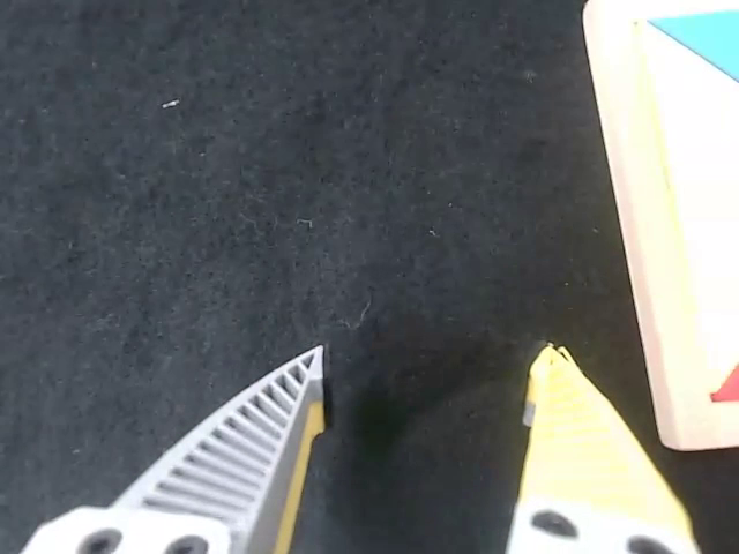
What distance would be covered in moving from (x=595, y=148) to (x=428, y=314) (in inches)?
2.47

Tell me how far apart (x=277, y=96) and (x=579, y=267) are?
9.4 centimetres

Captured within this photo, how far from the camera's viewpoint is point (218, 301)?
14.1 cm

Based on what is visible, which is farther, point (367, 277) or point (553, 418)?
point (367, 277)

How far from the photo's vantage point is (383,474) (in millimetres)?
134

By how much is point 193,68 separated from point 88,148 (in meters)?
0.037

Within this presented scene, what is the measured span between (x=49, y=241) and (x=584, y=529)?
0.473 ft

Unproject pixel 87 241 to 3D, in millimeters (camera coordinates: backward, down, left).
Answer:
(-145, -8, 74)

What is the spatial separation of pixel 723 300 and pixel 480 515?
80 millimetres

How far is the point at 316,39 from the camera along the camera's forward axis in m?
0.149

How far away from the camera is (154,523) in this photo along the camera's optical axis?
0.072 m

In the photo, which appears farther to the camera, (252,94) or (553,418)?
(252,94)

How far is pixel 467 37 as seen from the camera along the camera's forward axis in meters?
0.147

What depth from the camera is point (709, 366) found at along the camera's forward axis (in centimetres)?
12.7

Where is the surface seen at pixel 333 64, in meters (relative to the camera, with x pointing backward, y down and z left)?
(-0.148, -0.058, 0.007)

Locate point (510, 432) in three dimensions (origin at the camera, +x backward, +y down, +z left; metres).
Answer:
(-0.133, 0.041, -0.039)

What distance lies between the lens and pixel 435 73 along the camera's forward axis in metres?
0.146

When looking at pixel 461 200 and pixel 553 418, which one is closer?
pixel 553 418

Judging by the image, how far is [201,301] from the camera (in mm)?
141

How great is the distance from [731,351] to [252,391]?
11.3cm

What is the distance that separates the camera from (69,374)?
0.141 m
